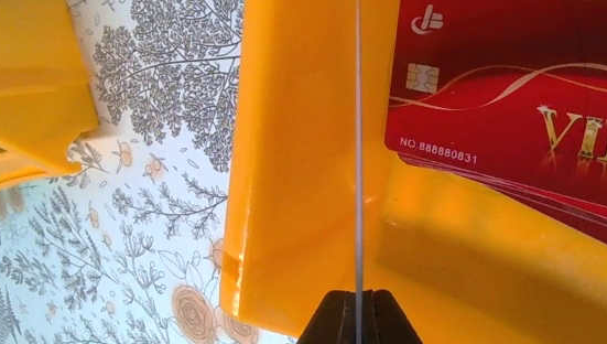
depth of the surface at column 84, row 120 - 12.0 inches
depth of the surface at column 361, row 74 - 5.6 inches
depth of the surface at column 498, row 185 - 5.7 inches
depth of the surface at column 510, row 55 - 5.1 inches
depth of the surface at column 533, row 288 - 6.4 inches
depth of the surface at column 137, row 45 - 10.7 inches
